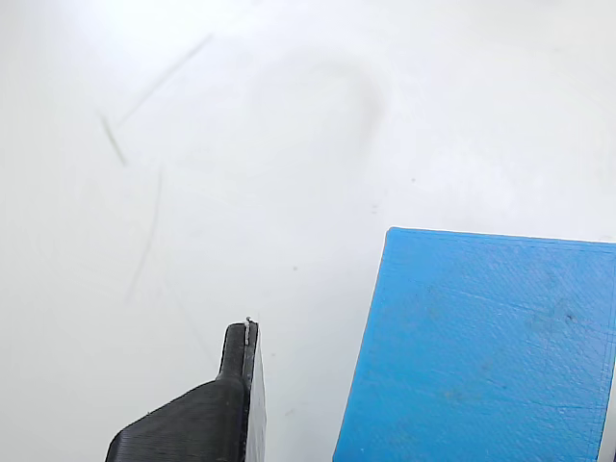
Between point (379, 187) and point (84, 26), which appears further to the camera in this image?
point (84, 26)

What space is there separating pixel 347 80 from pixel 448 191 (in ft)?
0.188

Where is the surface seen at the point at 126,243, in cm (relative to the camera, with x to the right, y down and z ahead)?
(-6.9, 0.3, 22.0)

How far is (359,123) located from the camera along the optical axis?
0.209m

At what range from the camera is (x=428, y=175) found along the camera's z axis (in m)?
0.192

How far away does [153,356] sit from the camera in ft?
0.645

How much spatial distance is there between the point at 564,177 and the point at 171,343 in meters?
0.126

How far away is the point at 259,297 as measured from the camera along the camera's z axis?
0.193 metres

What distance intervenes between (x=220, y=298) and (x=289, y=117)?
0.065 m

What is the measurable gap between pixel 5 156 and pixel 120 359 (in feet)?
0.424

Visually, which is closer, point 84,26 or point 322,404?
point 322,404

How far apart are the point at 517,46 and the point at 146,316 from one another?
0.148 meters

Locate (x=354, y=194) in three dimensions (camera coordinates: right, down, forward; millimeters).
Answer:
(8, -11, 198)

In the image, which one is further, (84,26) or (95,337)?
(84,26)

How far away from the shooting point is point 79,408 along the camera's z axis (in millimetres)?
197

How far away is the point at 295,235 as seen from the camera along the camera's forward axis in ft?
0.651

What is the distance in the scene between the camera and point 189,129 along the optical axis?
0.764 feet

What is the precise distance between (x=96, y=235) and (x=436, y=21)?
14.2 centimetres

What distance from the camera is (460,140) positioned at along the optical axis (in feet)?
0.634

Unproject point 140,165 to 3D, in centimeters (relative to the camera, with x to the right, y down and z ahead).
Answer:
(-6.8, -2.5, 23.4)

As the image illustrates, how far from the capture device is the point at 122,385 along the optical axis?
7.71 inches
